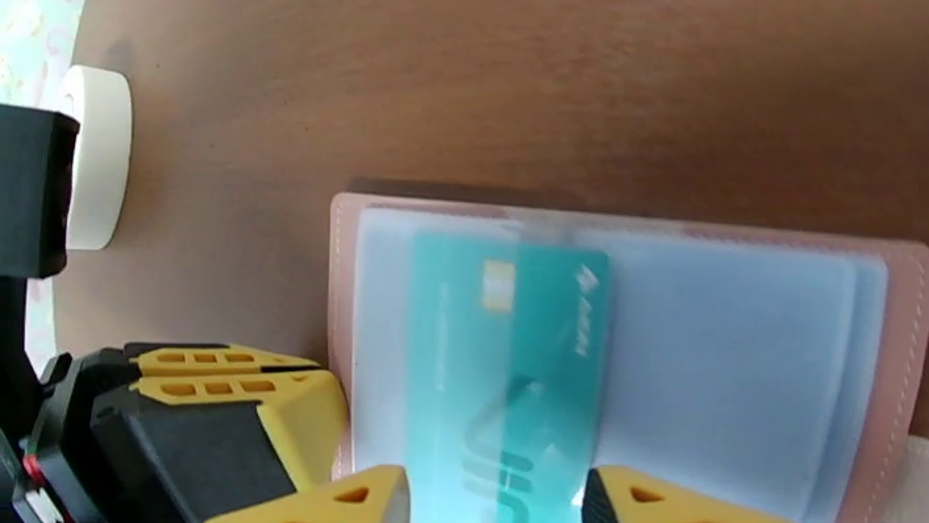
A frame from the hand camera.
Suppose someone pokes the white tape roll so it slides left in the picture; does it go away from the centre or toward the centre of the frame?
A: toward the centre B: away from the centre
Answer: B
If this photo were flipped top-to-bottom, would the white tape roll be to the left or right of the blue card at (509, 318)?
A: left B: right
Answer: A
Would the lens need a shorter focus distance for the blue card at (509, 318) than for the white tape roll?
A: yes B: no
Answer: A
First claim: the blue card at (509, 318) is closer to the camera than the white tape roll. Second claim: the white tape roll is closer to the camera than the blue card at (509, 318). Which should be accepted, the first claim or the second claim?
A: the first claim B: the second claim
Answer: A
